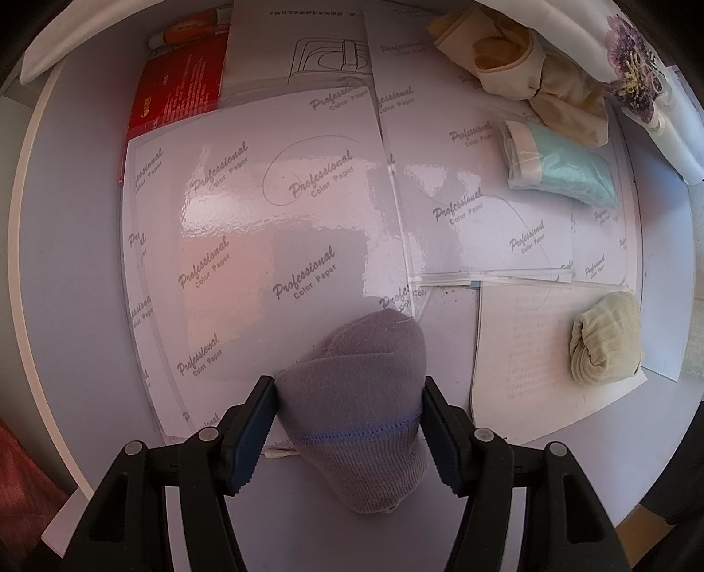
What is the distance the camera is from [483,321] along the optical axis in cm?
13.3

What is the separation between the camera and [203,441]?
0.06m

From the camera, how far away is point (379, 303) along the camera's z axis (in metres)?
0.13

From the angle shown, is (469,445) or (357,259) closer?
(469,445)

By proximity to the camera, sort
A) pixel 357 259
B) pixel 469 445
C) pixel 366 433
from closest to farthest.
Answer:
pixel 469 445
pixel 366 433
pixel 357 259

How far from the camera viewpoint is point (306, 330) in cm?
12.8

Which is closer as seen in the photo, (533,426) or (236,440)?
(236,440)

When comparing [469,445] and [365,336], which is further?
[365,336]

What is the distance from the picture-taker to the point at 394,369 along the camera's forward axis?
9.8 centimetres

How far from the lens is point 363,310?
0.424 ft

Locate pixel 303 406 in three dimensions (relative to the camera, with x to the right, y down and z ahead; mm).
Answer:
(-19, 46, 97)

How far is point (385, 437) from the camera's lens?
0.295ft

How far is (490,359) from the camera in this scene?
134 mm

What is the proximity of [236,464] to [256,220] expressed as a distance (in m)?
0.10

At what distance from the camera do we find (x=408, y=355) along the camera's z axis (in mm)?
102

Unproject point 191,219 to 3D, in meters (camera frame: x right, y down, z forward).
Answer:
(-0.082, -0.036, 0.120)

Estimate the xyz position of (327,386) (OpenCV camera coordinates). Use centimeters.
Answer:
(-0.9, 3.7, 9.8)

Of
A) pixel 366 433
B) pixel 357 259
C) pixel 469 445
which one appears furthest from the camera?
pixel 357 259

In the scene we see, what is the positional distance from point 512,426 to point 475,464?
0.11 metres

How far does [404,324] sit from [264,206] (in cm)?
8.5

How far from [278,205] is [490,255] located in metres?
0.11

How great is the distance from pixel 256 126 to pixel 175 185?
5.3 cm

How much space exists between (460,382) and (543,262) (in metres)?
0.09
